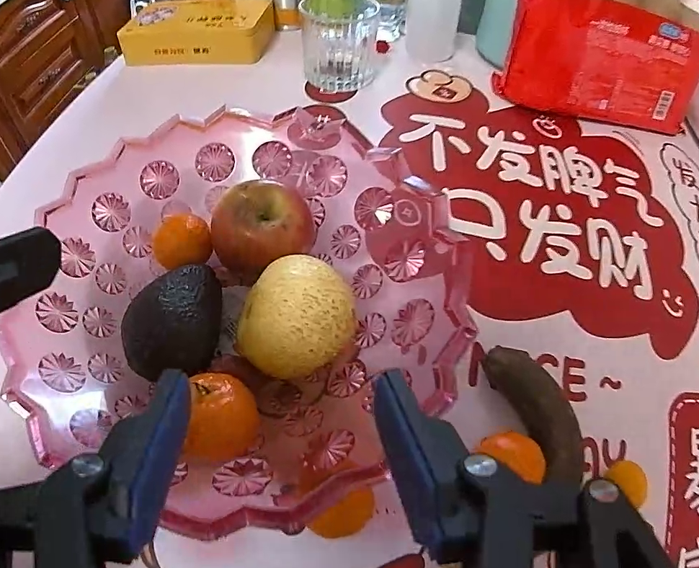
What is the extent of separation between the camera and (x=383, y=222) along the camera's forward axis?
11.13 inches

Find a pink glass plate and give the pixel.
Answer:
(65, 317)

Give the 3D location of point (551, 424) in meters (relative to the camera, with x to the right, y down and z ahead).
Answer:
(0.121, 0.082, 0.232)

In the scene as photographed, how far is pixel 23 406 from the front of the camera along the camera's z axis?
0.174 metres

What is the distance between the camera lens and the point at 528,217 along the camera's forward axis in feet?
1.153

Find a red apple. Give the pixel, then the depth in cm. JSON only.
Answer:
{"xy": [263, 220], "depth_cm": 25.5}

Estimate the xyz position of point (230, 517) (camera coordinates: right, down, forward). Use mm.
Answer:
(-46, 98, 160)

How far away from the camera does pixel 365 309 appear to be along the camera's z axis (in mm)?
271

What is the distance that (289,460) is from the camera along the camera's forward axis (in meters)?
0.201

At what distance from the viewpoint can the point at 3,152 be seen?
901 mm

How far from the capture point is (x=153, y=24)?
43.1cm

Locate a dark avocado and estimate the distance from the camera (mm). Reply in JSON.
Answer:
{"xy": [173, 321], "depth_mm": 223}

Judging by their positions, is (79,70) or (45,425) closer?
(45,425)

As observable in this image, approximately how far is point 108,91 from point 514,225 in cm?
46.2

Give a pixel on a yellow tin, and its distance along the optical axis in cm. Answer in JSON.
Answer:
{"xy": [202, 32], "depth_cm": 42.4}

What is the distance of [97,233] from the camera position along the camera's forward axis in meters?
0.266

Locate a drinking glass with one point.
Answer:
(339, 50)

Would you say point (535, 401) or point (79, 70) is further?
point (79, 70)

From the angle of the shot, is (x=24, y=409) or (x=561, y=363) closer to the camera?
(x=24, y=409)

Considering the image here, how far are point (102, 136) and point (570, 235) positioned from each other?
456 mm

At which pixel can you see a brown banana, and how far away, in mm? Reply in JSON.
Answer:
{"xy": [540, 411], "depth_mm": 239}

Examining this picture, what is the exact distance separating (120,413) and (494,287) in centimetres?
26.2

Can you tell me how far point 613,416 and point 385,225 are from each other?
0.213m
